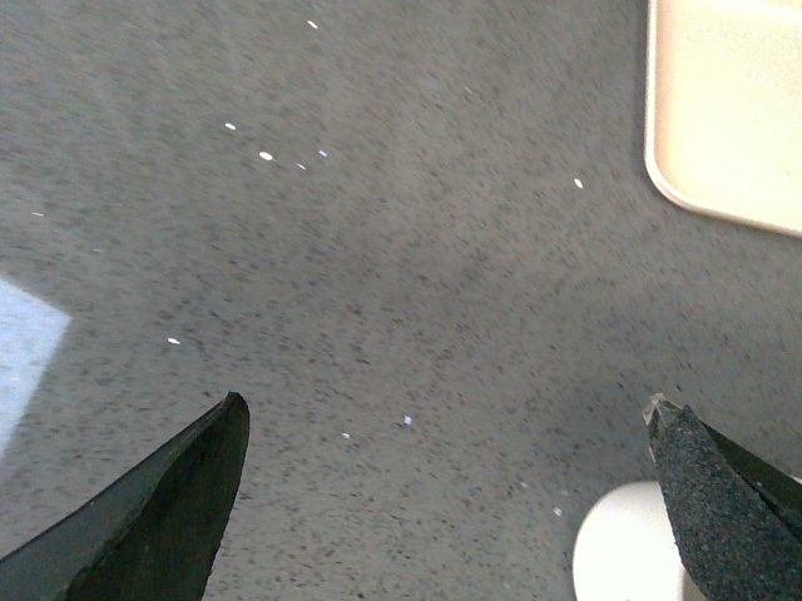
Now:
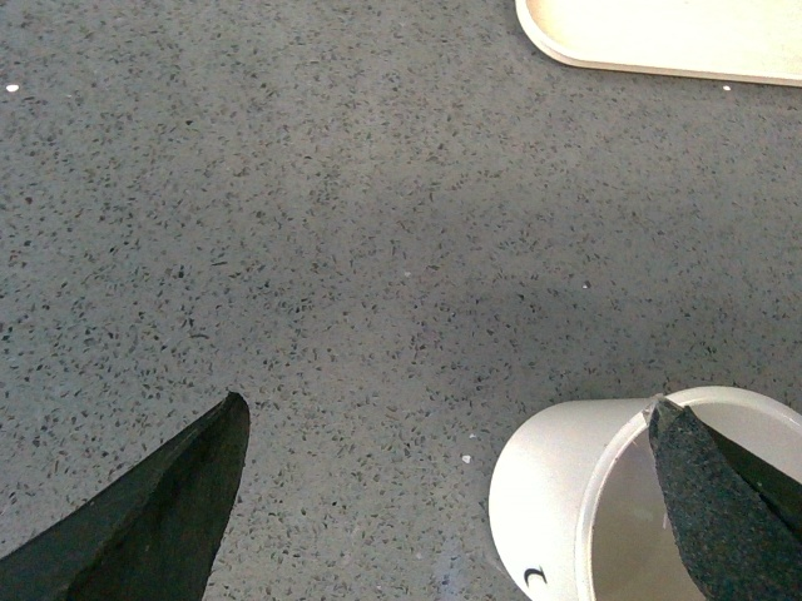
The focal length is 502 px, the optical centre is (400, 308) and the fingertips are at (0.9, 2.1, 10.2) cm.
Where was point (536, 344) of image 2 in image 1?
[628, 428]
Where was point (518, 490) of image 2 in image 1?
[609, 542]
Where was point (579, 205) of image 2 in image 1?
[678, 321]
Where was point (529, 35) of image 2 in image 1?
[652, 178]
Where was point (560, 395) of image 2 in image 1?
[644, 475]
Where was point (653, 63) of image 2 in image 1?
[755, 217]
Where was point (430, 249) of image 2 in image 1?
[551, 332]
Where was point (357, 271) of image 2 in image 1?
[491, 337]
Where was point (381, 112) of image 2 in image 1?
[527, 218]
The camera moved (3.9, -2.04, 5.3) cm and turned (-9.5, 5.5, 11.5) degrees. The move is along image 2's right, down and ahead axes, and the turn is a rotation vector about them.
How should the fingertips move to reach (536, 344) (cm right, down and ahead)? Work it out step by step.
Same point in image 1: (628, 428)
Lens distortion: small
Corrected for the turn = (628, 428) rotated by (9.5, -5.5, -11.5) degrees = (579, 300)
Disparity in y = 300 − 344 = -44 px
Pixels from centre = 300 − 308 = -8 px
Depth = (focal length × move down − pixels from centre × move ahead) ÷ disparity = (502 × (-2.04) − (-8) × 5.3) ÷ (-44) = (-1024.08 − (-42.4)) ÷ (-44) = -981.68 ÷ (-44) = 22.3 cm
Right of the camera = (x − centre x) × depth ÷ focal length = (536 − 400) × 22.3 ÷ 502 = 6.0 cm
Down from the camera = (y − centre y) × depth ÷ focal length = (344 − 308) × 22.3 ÷ 502 = 1.6 cm
Offset = (right, down, depth) − fingertips = (6.0, 1.6, 22.3) − (0.9, 2.1, 10.2) = (5.1, -0.5, 12.1) cm
Is that point where the fingertips would close? no
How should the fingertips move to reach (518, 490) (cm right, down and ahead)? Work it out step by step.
Same point in image 1: (609, 542)
Lens distortion: small
Corrected for the turn = (609, 542) rotated by (9.5, -5.5, -11.5) degrees = (576, 405)
Disparity in y = 405 − 490 = -85 px
Pixels from centre = 405 − 308 = 97 px
Depth = (focal length × move down − pixels from centre × move ahead) ÷ disparity = (502 × (-2.04) − 97 × 5.3) ÷ (-85) = (-1024.08 − 514.1) ÷ (-85) = -1538.18 ÷ (-85) = 18.1 cm
Right of the camera = (x − centre x) × depth ÷ focal length = (518 − 400) × 18.1 ÷ 502 = 4.3 cm
Down from the camera = (y − centre y) × depth ÷ focal length = (490 − 308) × 18.1 ÷ 502 = 6.6 cm
Offset = (right, down, depth) − fingertips = (4.3, 6.6, 18.1) − (0.9, 2.1, 10.2) = (3.4, 4.5, 7.9) cm
Is that point where the fingertips would close? no
